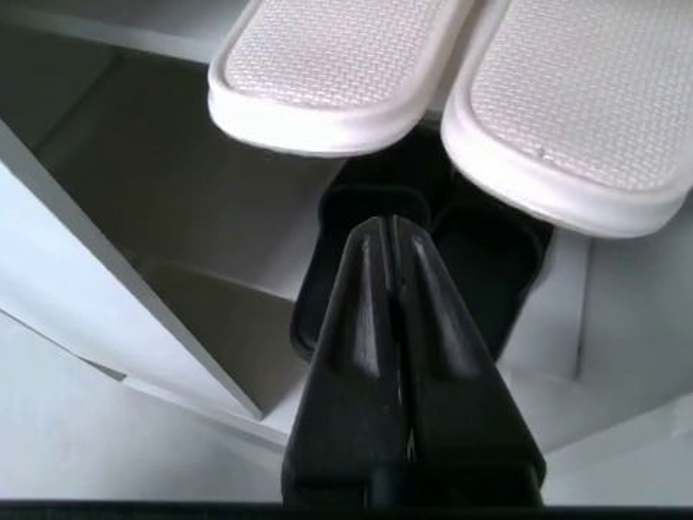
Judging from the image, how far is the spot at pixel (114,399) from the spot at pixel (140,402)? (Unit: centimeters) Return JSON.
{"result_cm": 4.2}
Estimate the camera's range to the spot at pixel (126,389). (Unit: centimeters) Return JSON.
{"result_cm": 69.6}
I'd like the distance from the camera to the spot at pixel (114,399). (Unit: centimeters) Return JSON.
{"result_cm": 69.0}
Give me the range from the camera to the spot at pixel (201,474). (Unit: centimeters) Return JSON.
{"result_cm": 62.6}
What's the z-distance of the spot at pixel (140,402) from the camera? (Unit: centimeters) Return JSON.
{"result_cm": 68.2}
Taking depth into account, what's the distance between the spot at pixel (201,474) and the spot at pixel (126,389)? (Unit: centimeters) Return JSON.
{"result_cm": 17.7}
